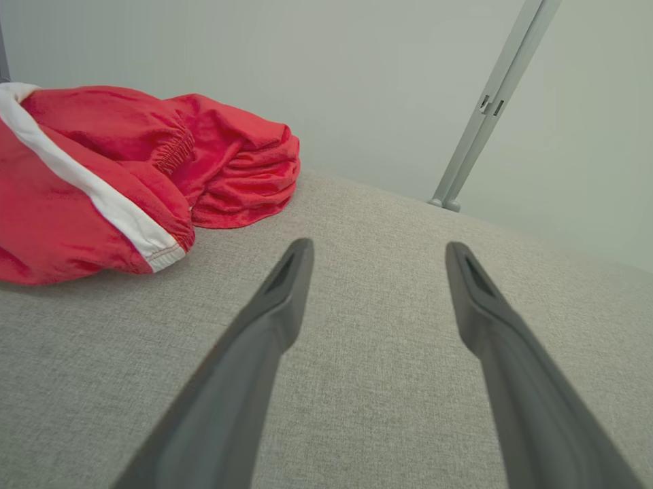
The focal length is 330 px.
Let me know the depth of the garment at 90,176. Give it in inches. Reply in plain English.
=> Estimated at 8.1 inches.
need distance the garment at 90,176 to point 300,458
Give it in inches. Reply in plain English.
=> Roughly 7.8 inches in a straight line.
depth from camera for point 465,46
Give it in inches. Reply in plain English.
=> 22.7 inches.
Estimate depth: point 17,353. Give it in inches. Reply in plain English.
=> Its depth is about 7.5 inches.
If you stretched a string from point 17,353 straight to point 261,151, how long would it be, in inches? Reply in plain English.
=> approx 8.7 inches
